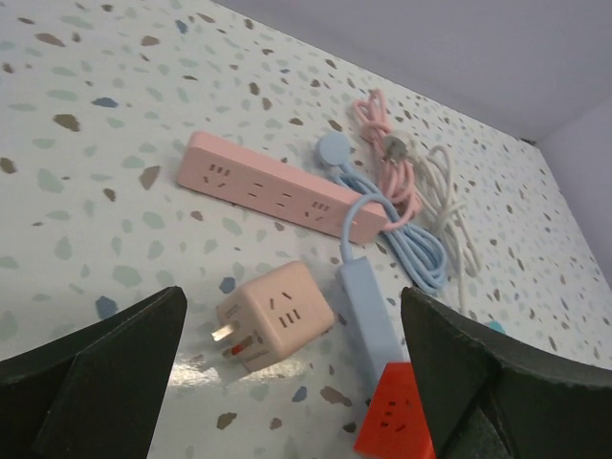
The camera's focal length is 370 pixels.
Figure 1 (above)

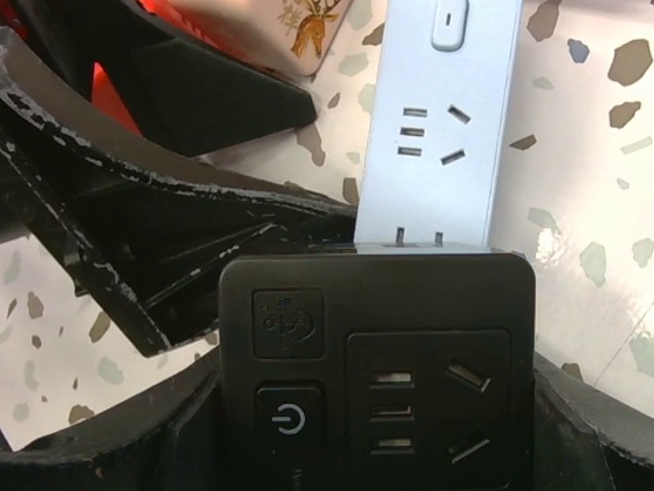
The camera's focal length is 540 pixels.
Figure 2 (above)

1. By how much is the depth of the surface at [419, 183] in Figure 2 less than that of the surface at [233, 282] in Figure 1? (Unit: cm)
13.2 cm
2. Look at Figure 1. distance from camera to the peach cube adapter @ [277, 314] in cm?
about 24.9 cm
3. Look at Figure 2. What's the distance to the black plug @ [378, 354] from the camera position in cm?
about 9.8 cm
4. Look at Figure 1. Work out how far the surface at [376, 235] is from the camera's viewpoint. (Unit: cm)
about 42.4 cm
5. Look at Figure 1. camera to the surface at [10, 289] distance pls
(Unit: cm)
about 22.6 cm
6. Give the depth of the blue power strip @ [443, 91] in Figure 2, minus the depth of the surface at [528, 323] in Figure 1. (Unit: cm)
-33.3 cm
